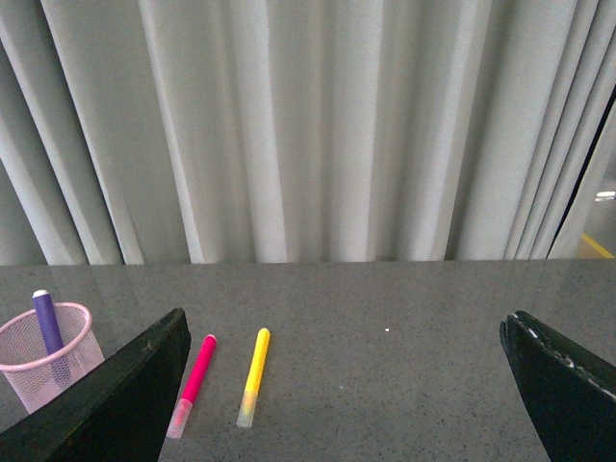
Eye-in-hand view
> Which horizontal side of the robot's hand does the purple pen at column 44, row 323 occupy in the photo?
left
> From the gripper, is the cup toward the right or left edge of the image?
left
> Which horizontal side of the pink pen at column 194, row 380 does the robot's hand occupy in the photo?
right
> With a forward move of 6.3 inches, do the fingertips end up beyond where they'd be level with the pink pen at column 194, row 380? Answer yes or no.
no
